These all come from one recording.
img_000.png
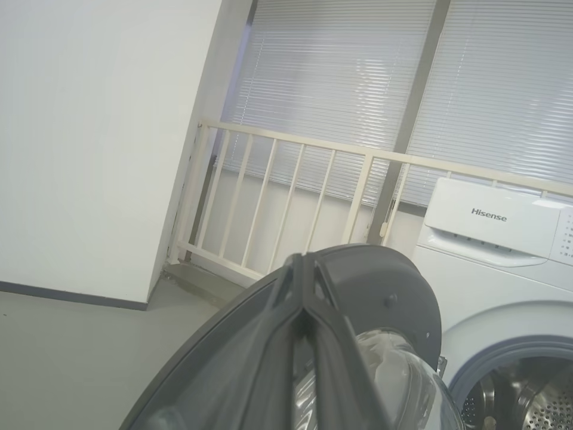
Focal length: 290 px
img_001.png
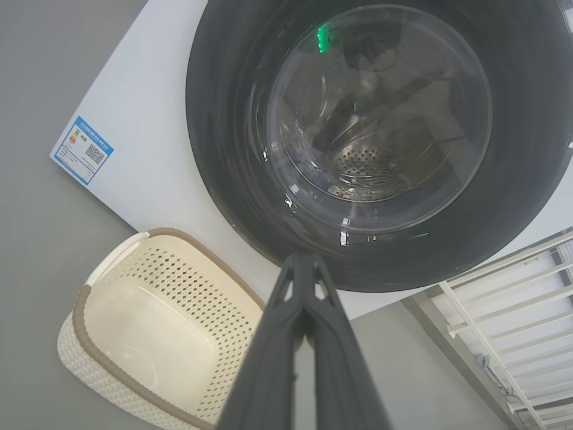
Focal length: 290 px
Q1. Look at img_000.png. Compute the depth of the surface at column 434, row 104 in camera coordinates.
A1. 1.52 m

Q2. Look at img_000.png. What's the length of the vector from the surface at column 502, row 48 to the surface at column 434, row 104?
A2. 0.42 m

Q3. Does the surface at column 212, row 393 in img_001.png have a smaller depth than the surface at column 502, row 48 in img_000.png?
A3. yes

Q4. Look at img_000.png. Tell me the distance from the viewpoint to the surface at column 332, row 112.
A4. 1.75 m

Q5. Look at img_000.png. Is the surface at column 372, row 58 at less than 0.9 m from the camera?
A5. no

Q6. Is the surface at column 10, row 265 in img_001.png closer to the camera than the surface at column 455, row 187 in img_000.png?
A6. yes

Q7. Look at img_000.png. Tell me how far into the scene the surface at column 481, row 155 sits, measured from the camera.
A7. 1.39 m

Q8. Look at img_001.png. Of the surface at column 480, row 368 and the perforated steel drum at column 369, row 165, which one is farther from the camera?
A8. the surface at column 480, row 368

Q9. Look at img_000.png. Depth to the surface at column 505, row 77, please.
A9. 1.38 m

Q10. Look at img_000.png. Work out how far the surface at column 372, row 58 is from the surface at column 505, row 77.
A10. 0.71 m

